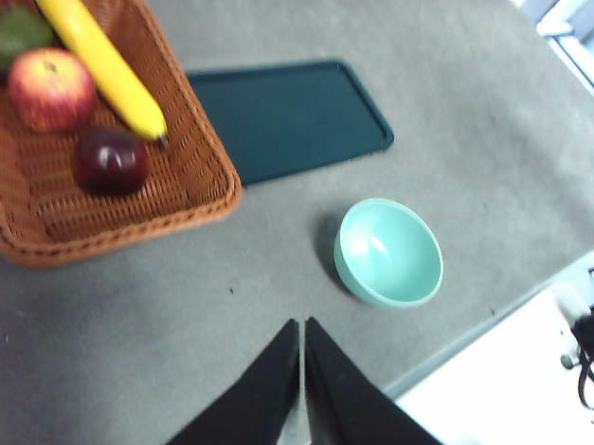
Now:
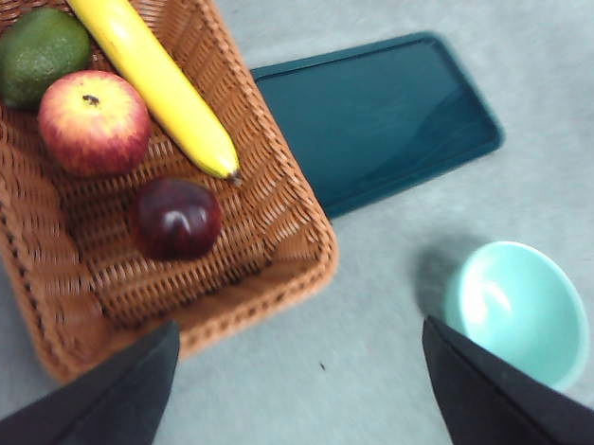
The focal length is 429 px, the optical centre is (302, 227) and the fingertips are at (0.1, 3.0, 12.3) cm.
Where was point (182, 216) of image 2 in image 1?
[115, 151]
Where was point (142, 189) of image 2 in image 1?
[85, 133]
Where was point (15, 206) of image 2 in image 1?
out of view
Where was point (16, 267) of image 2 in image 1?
out of view
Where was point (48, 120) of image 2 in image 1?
[15, 78]
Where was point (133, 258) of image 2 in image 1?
[74, 195]
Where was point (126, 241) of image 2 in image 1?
[70, 182]
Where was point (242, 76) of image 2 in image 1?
[172, 63]
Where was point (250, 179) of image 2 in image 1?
[176, 142]
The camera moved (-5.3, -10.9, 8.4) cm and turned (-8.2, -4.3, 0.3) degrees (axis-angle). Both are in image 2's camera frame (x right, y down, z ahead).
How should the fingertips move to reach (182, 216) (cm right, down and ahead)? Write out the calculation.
Match in image 1: (115, 151)
Lens distortion: small
With the camera's turn undone = (115, 151) rotated by (8.2, 4.3, -0.3) degrees = (146, 90)
Parallax in y = 90 − 216 = -126 px
Pixels from centre = 90 − 227 = -137 px
Depth = (focal length × move down − pixels from centre × move ahead) ÷ parallax = (429 × (-10.9) − (-137) × 8.4) ÷ (-126) = (-4676.1 − (-1150.8)) ÷ (-126) = -3525.3 ÷ (-126) = 28.0 cm
Right of the camera = (x − centre x) × depth ÷ focal length = (182 − 302) × 28.0 ÷ 429 = -7.8 cm
Down from the camera = (y − centre y) × depth ÷ focal length = (216 − 227) × 28.0 ÷ 429 = -0.7 cm
Offset = (right, down, depth) − fingertips = (-7.8, -0.7, 28.0) − (0.1, 3.0, 12.3) = (-7.9, -3.7, 15.7) cm
Between the fingers? no
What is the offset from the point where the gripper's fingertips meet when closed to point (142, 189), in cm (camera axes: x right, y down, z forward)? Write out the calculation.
Match in image 1: (85, 133)
Lens distortion: small
With the camera's turn undone = (85, 133) rotated by (8.2, 4.3, -0.3) degrees = (115, 72)
Parallax in y = 72 − 189 = -117 px
Pixels from centre = 72 − 227 = -155 px
Depth = (focal length × move down − pixels from centre × move ahead) ÷ parallax = (429 × (-10.9) − (-155) × 8.4) ÷ (-117) = (-4676.1 − (-1302)) ÷ (-117) = -3374.1 ÷ (-117) = 28.8 cm
Right of the camera = (x − centre x) × depth ÷ focal length = (142 − 302) × 28.8 ÷ 429 = -10.7 cm
Down from the camera = (y − centre y) × depth ÷ focal length = (189 − 227) × 28.8 ÷ 429 = -2.6 cm
Offset = (right, down, depth) − fingertips = (-10.7, -2.6, 28.8) − (0.1, 3.0, 12.3) = (-10.8, -5.6, 16.5) cm
Between the fingers? no
